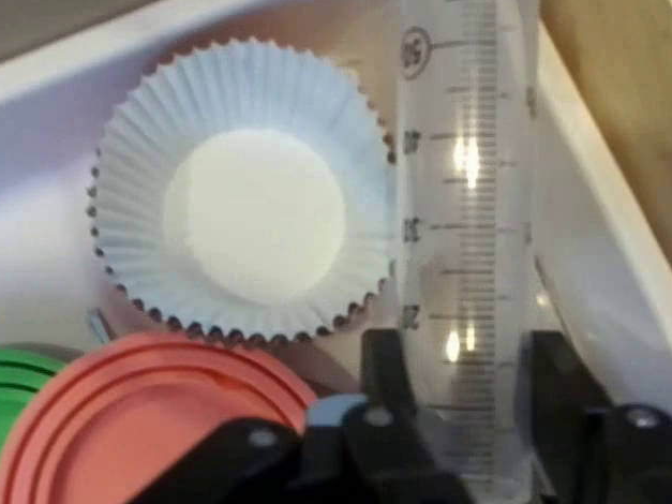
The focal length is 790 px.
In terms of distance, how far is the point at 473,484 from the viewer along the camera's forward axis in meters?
0.161

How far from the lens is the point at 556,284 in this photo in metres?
0.224

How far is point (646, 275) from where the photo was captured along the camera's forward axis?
19.7 centimetres

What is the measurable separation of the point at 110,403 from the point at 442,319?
0.302ft

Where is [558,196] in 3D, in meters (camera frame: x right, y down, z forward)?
(0.059, -0.014, 0.211)

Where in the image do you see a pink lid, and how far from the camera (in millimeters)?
(143, 427), 202 millimeters

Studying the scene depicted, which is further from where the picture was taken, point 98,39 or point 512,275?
point 98,39

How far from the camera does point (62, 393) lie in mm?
199

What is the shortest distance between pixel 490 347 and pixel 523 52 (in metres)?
0.061

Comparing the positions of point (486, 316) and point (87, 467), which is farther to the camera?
point (87, 467)

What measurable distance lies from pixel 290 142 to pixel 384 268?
5.3 cm

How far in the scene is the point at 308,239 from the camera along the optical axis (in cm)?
21.5

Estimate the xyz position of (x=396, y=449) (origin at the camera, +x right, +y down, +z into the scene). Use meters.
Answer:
(0.009, 0.030, 0.116)

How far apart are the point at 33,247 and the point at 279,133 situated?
7.7 cm

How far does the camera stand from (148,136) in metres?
0.198

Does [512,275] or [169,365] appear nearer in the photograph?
[512,275]

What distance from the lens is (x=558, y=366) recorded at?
5.92 inches

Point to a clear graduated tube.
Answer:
(469,181)

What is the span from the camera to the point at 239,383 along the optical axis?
0.203 metres
